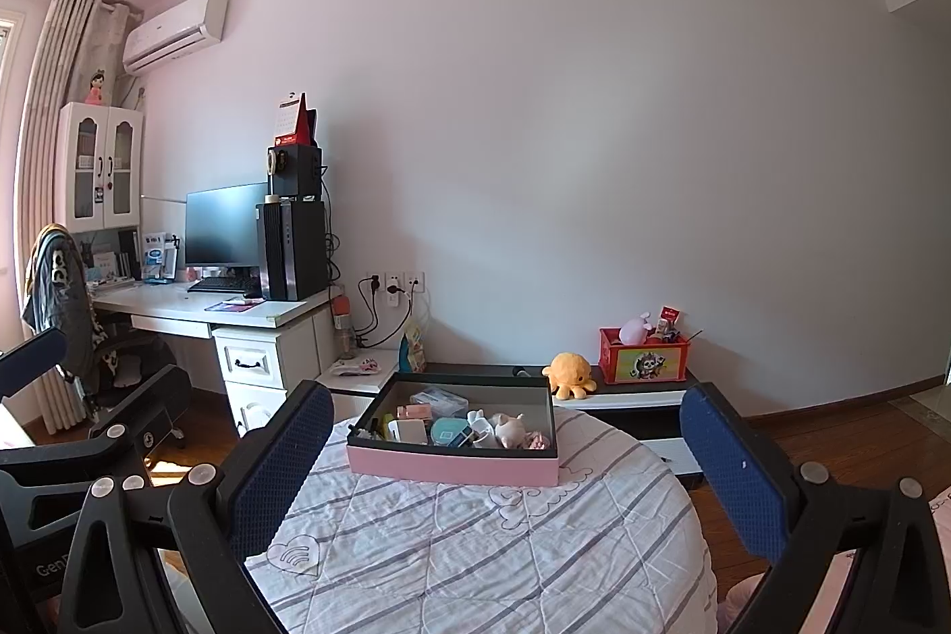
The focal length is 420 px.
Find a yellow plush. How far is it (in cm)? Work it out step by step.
Location: (569, 371)
Edges: (559, 354), (580, 398)
Span in pixels = sqrt((580 - 559)^2 + (398 - 354)^2) = 49 px
True span: about 17.7 cm
Distance = focal length * true span / span in pixels = 420 * 17.7 / 49 = 151.7 cm
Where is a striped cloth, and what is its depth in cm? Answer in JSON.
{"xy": [588, 578], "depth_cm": 32.2}
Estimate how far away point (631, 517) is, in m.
0.410
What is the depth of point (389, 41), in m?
1.600
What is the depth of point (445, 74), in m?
1.608
